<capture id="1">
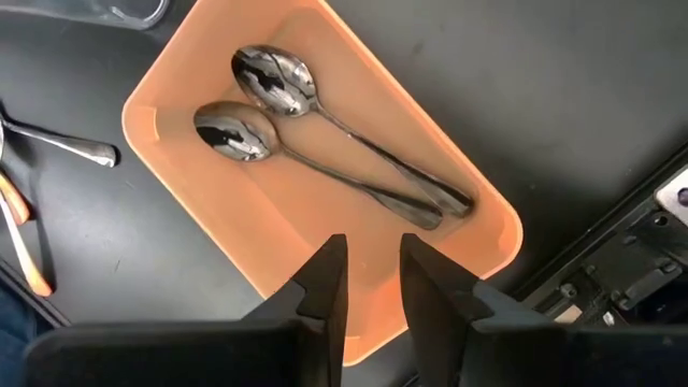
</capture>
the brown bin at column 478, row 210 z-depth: 198 millimetres
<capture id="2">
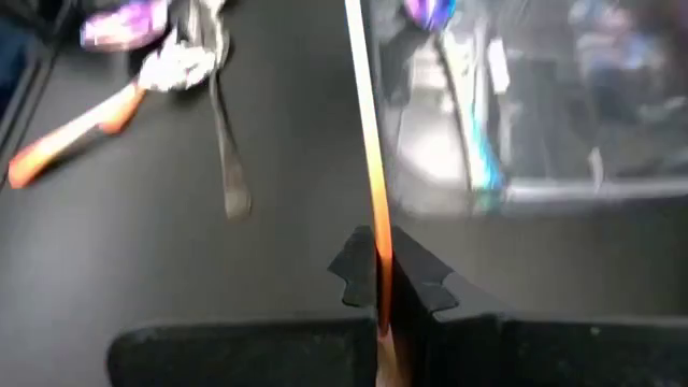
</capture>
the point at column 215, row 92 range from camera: 256 millimetres
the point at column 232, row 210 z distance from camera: 232 millimetres
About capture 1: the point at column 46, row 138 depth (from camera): 283 millimetres
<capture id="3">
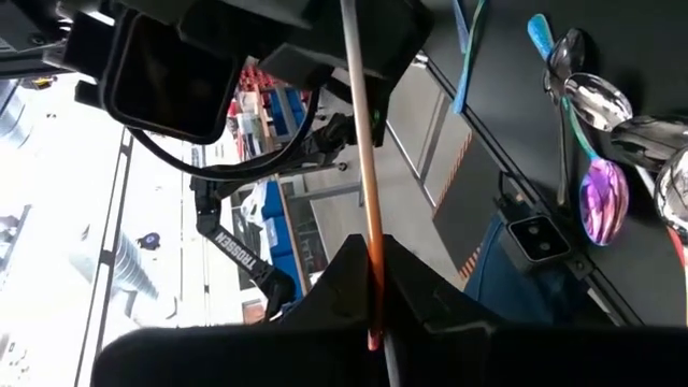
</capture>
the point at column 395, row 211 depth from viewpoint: 3086 millimetres
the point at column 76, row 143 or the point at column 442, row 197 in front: The point at column 442, row 197
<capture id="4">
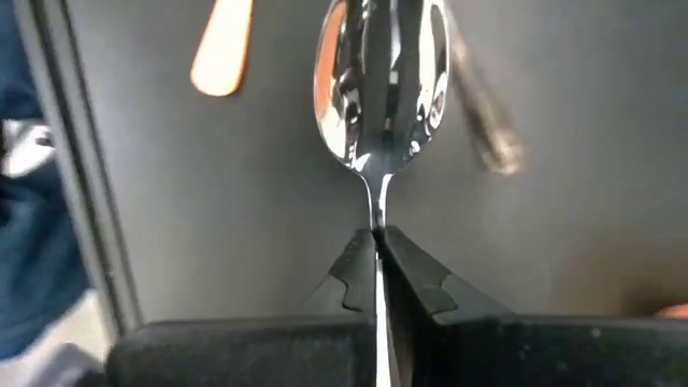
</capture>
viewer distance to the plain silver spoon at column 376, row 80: 101 millimetres
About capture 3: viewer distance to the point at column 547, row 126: 321 millimetres
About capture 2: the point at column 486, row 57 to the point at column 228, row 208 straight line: 218 millimetres
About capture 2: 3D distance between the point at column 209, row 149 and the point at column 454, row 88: 182 millimetres
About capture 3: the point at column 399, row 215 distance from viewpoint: 3017 millimetres
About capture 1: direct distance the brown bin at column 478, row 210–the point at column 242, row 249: 134 millimetres
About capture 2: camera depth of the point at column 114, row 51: 272 millimetres
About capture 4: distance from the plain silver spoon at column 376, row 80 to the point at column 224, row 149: 88 millimetres
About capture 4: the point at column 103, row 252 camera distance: 174 millimetres
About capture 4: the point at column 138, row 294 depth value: 184 millimetres
